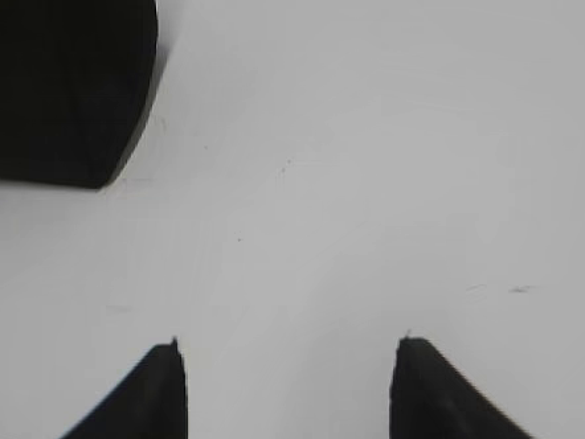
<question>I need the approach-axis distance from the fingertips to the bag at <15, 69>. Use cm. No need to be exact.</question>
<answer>28 cm.</answer>
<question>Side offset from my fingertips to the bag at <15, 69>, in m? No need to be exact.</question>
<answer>0.15 m to the left.</answer>
